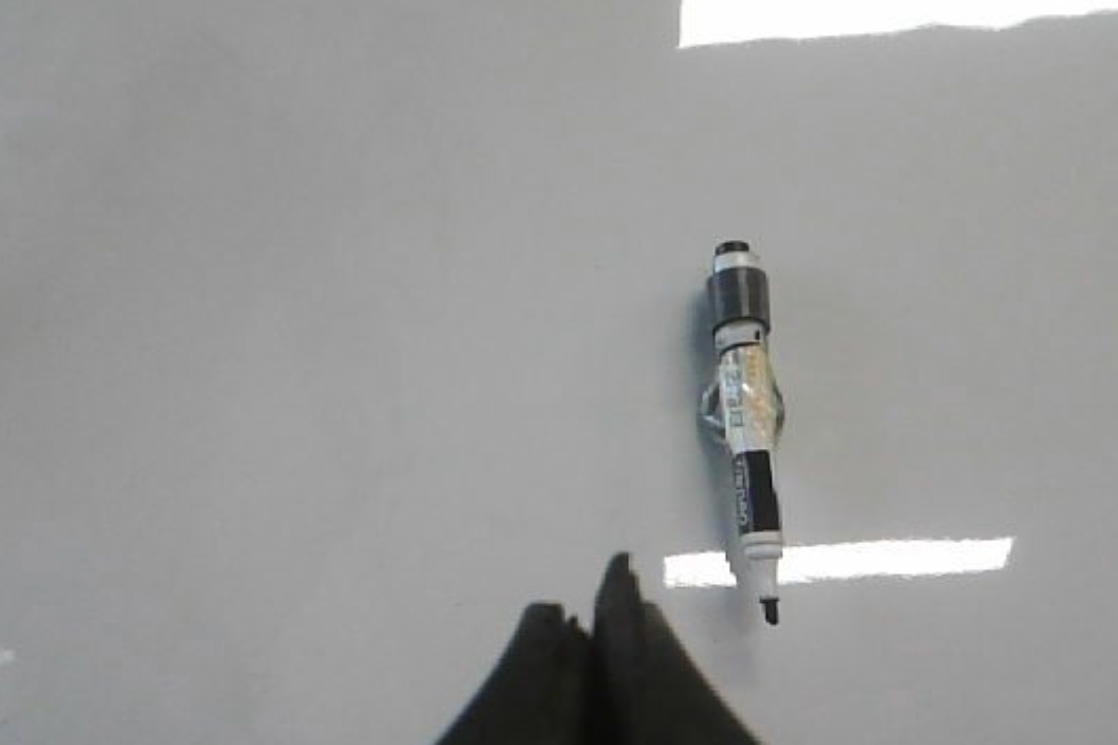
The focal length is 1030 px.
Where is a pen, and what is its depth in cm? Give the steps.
Position in the image: (743, 402)
Opposite edges: (742, 243), (742, 554)
Apparent size = 554 − 243 = 311 px
True size ≈ 11.1 cm
Depth = focal length × true size ÷ apparent size = 1030 × 11.1 ÷ 311 = 36.8 cm
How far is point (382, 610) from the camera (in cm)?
37.1
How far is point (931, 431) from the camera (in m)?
0.381
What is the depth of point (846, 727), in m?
0.360
